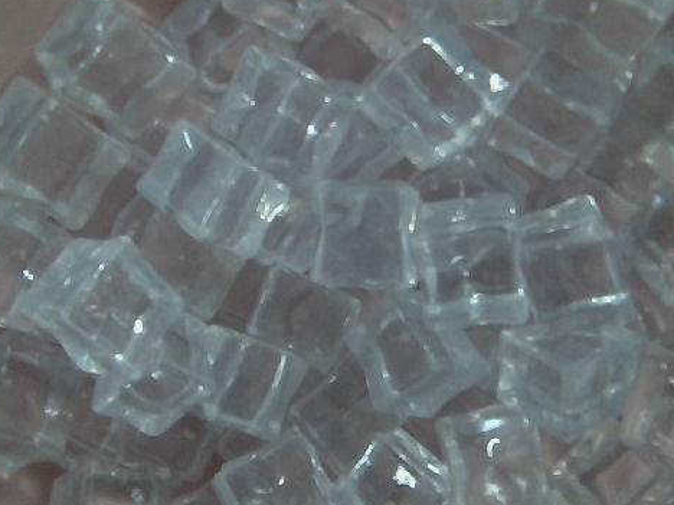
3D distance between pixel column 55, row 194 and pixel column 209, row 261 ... 37 mm.
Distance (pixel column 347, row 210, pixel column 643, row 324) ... 70 mm.
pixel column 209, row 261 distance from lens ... 157 mm.
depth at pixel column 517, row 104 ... 145 mm.
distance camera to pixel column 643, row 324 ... 148 mm.
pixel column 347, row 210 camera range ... 154 mm.
